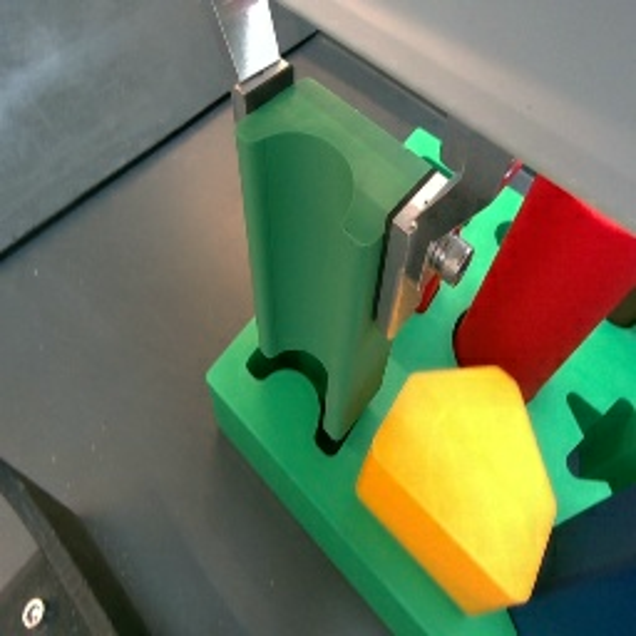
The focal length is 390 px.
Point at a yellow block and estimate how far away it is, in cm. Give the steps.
Position in the image: (453, 470)
Endpoints: (378, 517), (542, 464)
Apparent size = √((542 − 378)² + (517 − 464)²) = 172 px
Real size ≈ 6.6 cm
Distance from the camera = focal length × real size / apparent size = 390 × 6.6 / 172 = 15.0 cm
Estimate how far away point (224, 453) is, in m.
0.242
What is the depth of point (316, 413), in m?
0.203
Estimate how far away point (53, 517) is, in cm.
17.4
